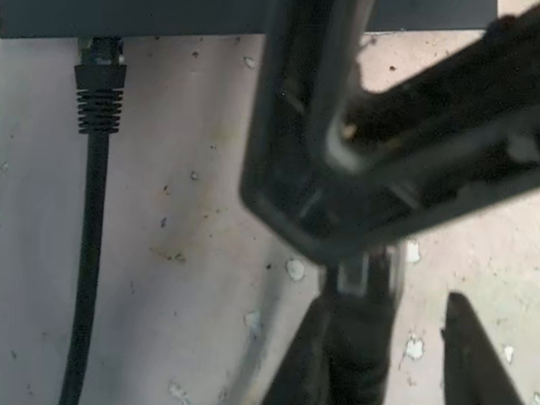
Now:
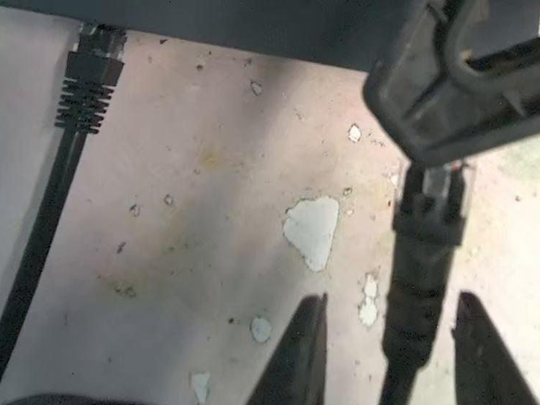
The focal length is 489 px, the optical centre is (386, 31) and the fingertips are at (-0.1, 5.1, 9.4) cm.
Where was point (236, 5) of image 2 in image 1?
out of view
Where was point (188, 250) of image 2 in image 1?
[220, 215]
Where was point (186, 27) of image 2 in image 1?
[170, 25]
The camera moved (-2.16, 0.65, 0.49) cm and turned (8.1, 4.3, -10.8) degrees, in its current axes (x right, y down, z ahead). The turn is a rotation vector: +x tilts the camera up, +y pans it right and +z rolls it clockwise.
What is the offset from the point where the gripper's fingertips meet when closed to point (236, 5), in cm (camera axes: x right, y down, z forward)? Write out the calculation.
Same point in image 1: out of view, so can't triangulate
Depth ~ 14.5 cm
Right of the camera = (x - centre x) * depth / focal length = (236 - 386) * 14.5 / 489 = -4.4 cm
Down from the camera = (y - centre y) * depth / focal length = (5 - 31) * 14.5 / 489 = -0.8 cm
Offset = (right, down, depth) - fingertips = (-4.4, -0.8, 14.5) - (-0.1, 5.1, 9.4) = (-4.3, -5.9, 5.1) cm
Would closing now pinch that exact spot? no
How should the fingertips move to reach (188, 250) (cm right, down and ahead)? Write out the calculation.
Same point in image 1: (220, 215)
Lens distortion: small
Corrected for the turn = (220, 215) rotated by (-8.1, -4.3, 10.8) degrees = (124, 264)
Shift in x = 124 - 188 = -64 px
Pixels from centre = 124 - 386 = -262 px
Depth = (focal length * move right - pixels from centre * move ahead) / shift = (489 * (-2.16) - (-262) * 0.49) / (-64) = (-1056.24 - (-128.38)) / (-64) = -927.86 / (-64) = 14.5 cm
Right of the camera ~ -5.9 cm
Down from the camera ~ 6.1 cm
Offset = (right, down, depth) - fingertips = (-5.9, 6.1, 14.5) - (-0.1, 5.1, 9.4) = (-5.8, 1.0, 5.1) cm
Would closing now pinch that exact spot? no
